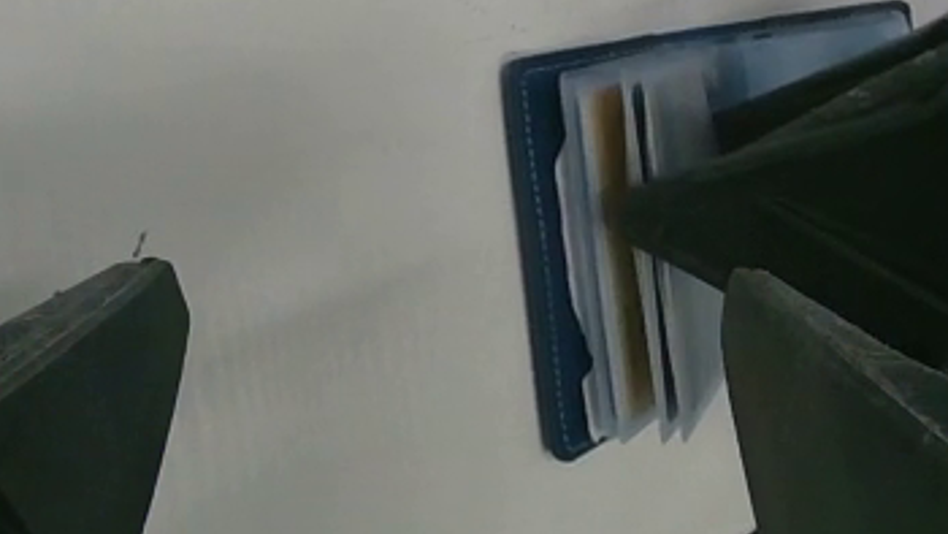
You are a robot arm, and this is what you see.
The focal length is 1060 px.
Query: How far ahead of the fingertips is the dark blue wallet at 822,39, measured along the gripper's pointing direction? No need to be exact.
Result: around 7 in
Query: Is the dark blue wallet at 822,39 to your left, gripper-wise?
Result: no
